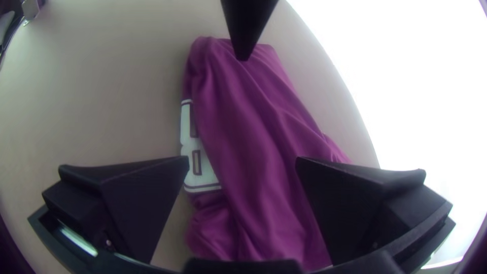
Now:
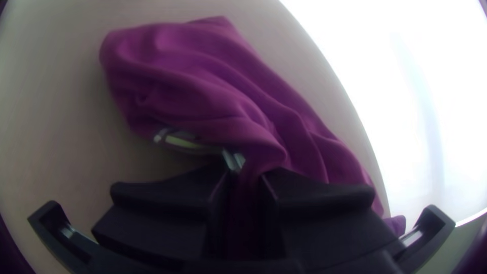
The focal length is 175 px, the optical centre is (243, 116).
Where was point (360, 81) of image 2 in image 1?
[385, 123]
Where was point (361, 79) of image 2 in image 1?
[386, 121]
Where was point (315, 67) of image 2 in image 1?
[346, 114]
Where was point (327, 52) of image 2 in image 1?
[359, 98]
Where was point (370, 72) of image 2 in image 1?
[394, 115]
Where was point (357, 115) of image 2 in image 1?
[375, 155]
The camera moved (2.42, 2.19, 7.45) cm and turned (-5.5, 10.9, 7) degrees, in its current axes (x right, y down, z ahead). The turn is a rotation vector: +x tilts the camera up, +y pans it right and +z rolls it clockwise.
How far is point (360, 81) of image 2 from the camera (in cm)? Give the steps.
Match in image 1: (385, 123)
Lens distortion: too large to triangulate
Depth by eye ≈ 33.9 cm
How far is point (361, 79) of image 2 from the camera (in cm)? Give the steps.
Match in image 1: (386, 121)
Lens distortion: too large to triangulate
Depth by eye ≈ 33.7 cm
